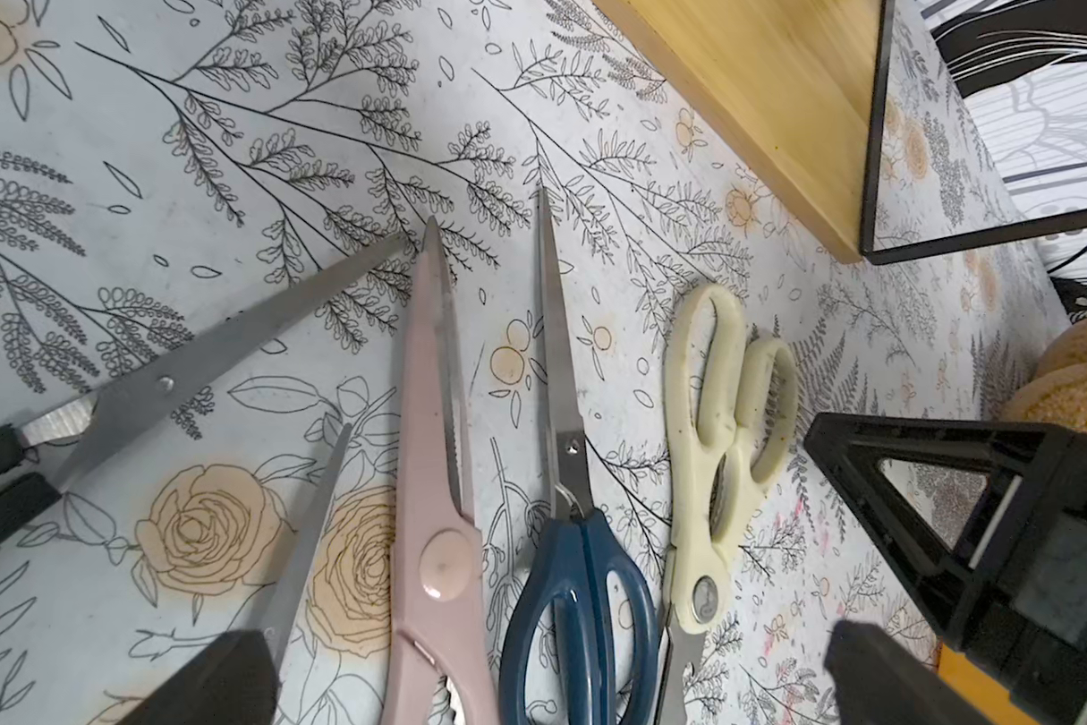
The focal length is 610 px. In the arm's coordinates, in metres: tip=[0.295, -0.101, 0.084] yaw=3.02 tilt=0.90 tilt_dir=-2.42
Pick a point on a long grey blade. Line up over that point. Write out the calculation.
Long grey blade: at (292, 584)
Where the gripper would land: (346, 561)
Offset right in the picture ≈ -0.016 m
Offset up in the picture ≈ -0.002 m
Picture right, in the arm's axes = (cos(yaw), sin(yaw)) = (cos(3.02), sin(3.02)) = (-0.993, 0.121)
Picture up, in the arm's axes = (-sin(yaw), cos(yaw)) = (-0.121, -0.993)
Move = offset right * picture right + offset up * picture up = -0.016 * (-0.993, 0.121) + (-0.002) * (-0.121, -0.993) = (0.016, 0.000) m
New position = tip + move = (0.295, -0.101) + (0.016, 0.000) = (0.311, -0.101) m
Length of the move = sqrt(0.016^2 + 0.000^2) = 0.016 m
Lined up before moving (within 0.02 m)? 0.016 < 0.02, so yes
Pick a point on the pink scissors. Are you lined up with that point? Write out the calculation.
Pink scissors: at (435, 554)
Where the gripper would land: (346, 561)
Offset right in the picture ≈ 0.019 m
Offset up in the picture ≈ 0.000 m
Picture right, in the arm's axes = (cos(yaw), sin(yaw)) = (cos(3.02), sin(3.02)) = (-0.993, 0.121)
Picture up, in the arm's axes = (-sin(yaw), cos(yaw)) = (-0.121, -0.993)
Move = offset right * picture right + offset up * picture up = 0.019 * (-0.993, 0.121) + 0.000 * (-0.121, -0.993) = (-0.019, 0.002) m
New position = tip + move = (0.295, -0.101) + (-0.019, 0.002) = (0.276, -0.099) m
Length of the move = sqrt((-0.019)^2 + 0.002^2) = 0.019 m
Lined up (within 0.02 m)? 0.019 < 0.02, so yes
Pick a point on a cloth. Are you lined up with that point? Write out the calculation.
Cloth: at (101, 35)
Where the gripper would land: (346, 561)
Offset right in the picture ≈ -0.061 m
Offset up in the picture ≈ 0.110 m
Picture right, in the arm's axes = (cos(yaw), sin(yaw)) = (cos(3.02), sin(3.02)) = (-0.993, 0.121)
Picture up, in the arm's axes = (-sin(yaw), cos(yaw)) = (-0.121, -0.993)
Move = offset right * picture right + offset up * picture up = -0.061 * (-0.993, 0.121) + 0.110 * (-0.121, -0.993) = (0.047, -0.117) m
New position = tip + move = (0.295, -0.101) + (0.047, -0.117) = (0.342, -0.218) m
Length of the move = sqrt(0.047^2 + (-0.117)^2) = 0.126 m
Lined up (within 0.02 m)? 0.126 >= 0.02, so no
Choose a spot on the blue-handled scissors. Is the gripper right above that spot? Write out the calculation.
Blue-handled scissors: at (578, 554)
Where the gripper would land: (346, 561)
Offset right in the picture ≈ 0.067 m
Offset up in the picture ≈ -0.006 m
Picture right, in the arm's axes = (cos(yaw), sin(yaw)) = (cos(3.02), sin(3.02)) = (-0.993, 0.121)
Picture up, in the arm's axes = (-sin(yaw), cos(yaw)) = (-0.121, -0.993)
Move = offset right * picture right + offset up * picture up = 0.067 * (-0.993, 0.121) + (-0.006) * (-0.121, -0.993) = (-0.066, 0.014) m
New position = tip + move = (0.295, -0.101) + (-0.066, 0.014) = (0.229, -0.087) m
Length of the move = sqrt((-0.066)^2 + 0.014^2) = 0.067 m
Lined up (within 0.02 m)? 0.067 >= 0.02, so no
